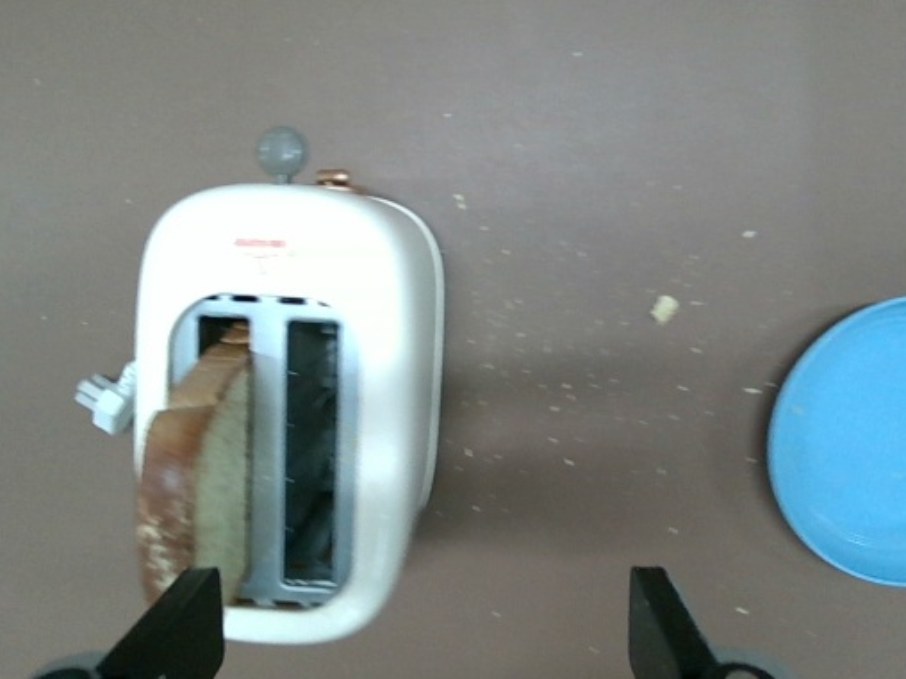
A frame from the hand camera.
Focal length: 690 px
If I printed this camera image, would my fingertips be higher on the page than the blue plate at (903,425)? no
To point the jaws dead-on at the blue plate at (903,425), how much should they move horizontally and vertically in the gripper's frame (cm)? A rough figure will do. right 31 centimetres and down 4 centimetres
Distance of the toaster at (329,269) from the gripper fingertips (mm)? 178 millimetres
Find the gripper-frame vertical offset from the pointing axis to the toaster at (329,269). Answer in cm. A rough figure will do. up 7 centimetres
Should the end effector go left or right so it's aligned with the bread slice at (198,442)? left
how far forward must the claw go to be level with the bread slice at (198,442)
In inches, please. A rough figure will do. 4 inches
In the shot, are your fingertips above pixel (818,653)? yes
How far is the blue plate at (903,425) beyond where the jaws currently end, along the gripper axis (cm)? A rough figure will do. 30 centimetres
